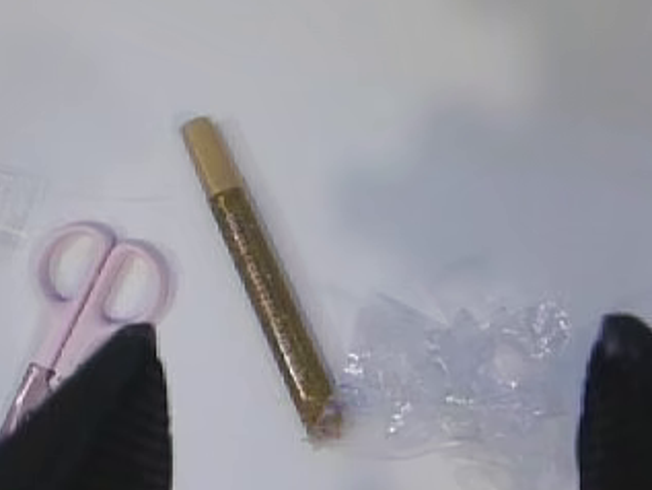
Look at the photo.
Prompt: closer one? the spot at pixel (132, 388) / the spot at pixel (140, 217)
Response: The spot at pixel (132, 388).

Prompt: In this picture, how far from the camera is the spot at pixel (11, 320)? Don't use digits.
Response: Forty centimetres.

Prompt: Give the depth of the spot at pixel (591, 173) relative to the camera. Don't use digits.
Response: Thirty-six centimetres.

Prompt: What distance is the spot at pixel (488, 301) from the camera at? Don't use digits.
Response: Thirty-six centimetres.

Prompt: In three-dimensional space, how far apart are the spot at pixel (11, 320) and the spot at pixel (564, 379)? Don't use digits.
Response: Twenty-one centimetres.

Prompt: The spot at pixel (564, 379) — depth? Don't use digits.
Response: Thirty-five centimetres.

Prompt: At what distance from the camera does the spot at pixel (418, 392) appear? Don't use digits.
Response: Thirty-six centimetres.

